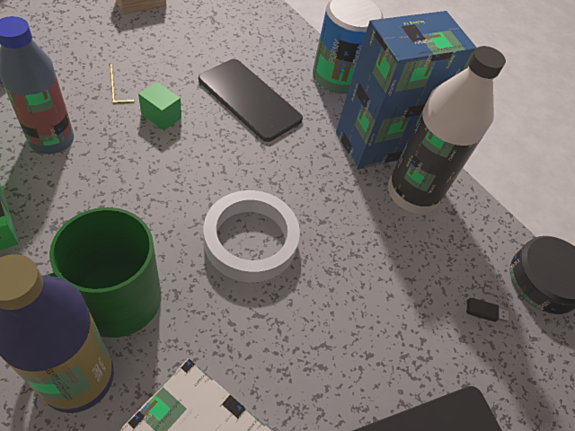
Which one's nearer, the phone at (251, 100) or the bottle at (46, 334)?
bottle
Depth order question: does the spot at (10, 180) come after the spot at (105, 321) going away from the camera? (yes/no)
Yes.
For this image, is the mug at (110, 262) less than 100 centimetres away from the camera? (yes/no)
Yes.
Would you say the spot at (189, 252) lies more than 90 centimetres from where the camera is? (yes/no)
No.
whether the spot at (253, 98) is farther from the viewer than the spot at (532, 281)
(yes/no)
Yes.
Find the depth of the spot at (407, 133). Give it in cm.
61.7
